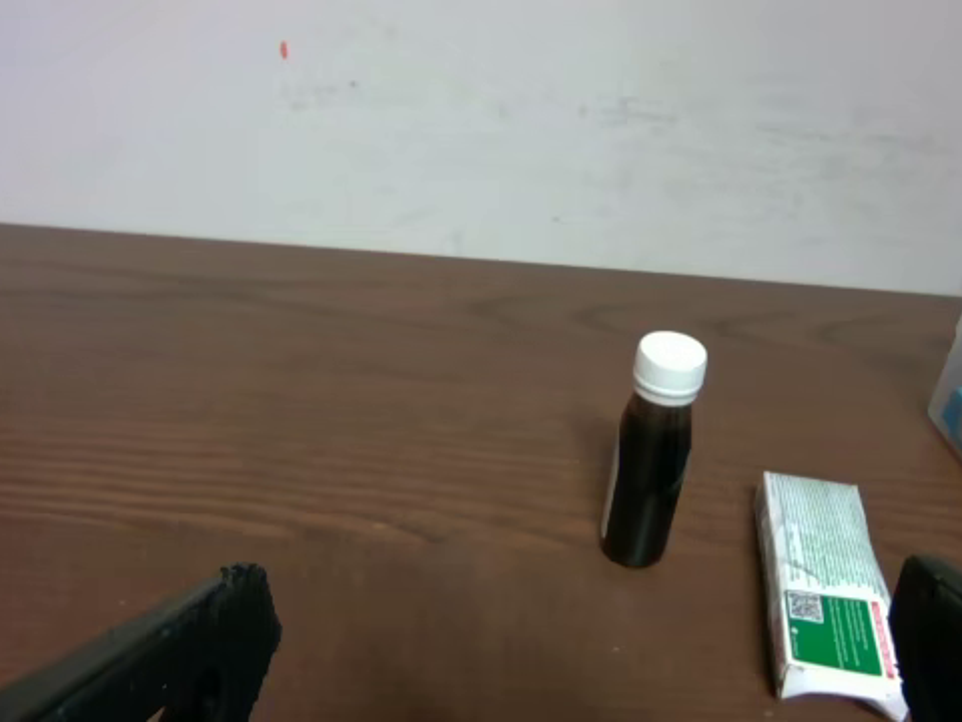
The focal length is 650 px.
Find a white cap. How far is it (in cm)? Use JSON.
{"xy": [672, 351], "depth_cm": 27.1}
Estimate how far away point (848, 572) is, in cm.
28.2
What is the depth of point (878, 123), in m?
0.554
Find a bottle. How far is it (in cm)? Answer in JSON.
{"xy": [654, 440], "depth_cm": 28.1}
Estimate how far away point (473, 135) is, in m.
0.550
